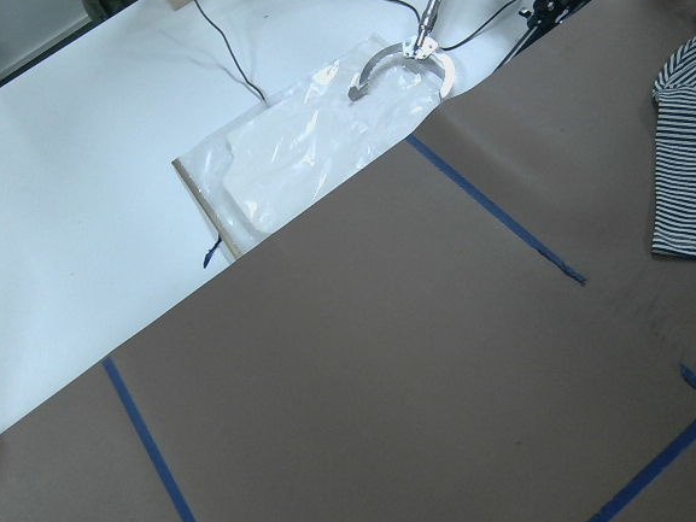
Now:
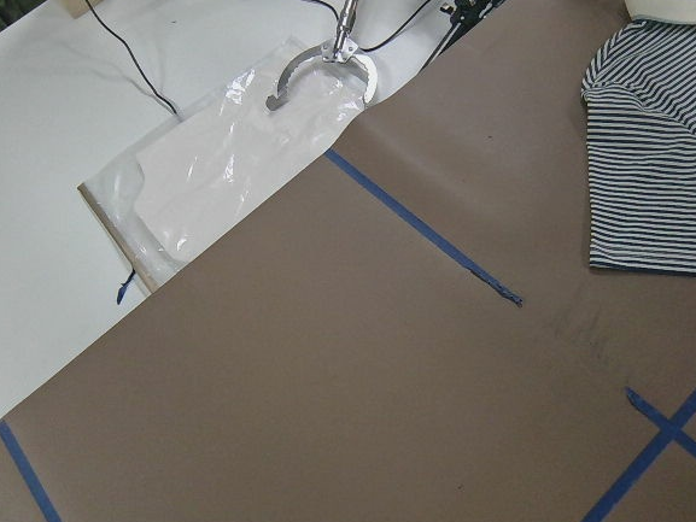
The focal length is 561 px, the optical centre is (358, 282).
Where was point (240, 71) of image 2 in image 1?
[325, 64]
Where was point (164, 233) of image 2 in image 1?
[249, 206]
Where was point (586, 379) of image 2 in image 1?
[643, 354]
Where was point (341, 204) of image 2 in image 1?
[419, 184]
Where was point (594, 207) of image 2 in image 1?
[659, 199]
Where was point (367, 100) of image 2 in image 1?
[443, 95]
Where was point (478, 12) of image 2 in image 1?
[555, 17]
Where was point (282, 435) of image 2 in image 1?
[356, 385]
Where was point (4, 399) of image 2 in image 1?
[100, 344]
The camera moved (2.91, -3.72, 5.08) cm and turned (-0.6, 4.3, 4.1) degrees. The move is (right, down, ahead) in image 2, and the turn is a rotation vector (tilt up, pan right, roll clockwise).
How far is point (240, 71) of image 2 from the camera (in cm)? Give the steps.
Same point in image 1: (325, 64)
Lens distortion: small
Corrected for the turn = (325, 64) rotated by (0.6, -4.3, -4.1) degrees = (266, 60)
Shift in x = 266 - 240 = 26 px
Pixels from centre = 266 - 358 = -92 px
Depth = (focal length · move right - pixels from centre · move ahead) / shift = (561 · 2.91 - (-92) · 5.08) / 26 = (1632.51 - (-467.36)) / 26 = 2099.87 / 26 = 80.8 cm
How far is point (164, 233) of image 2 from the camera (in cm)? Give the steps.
Same point in image 1: (249, 206)
Lens distortion: small
Corrected for the turn = (249, 206) rotated by (0.6, -4.3, -4.1) degrees = (199, 208)
Shift in x = 199 - 164 = 35 px
Pixels from centre = 199 - 358 = -159 px
Depth = (focal length · move right - pixels from centre · move ahead) / shift = (561 · 2.91 - (-159) · 5.08) / 35 = (1632.51 - (-807.72)) / 35 = 2440.23 / 35 = 69.7 cm
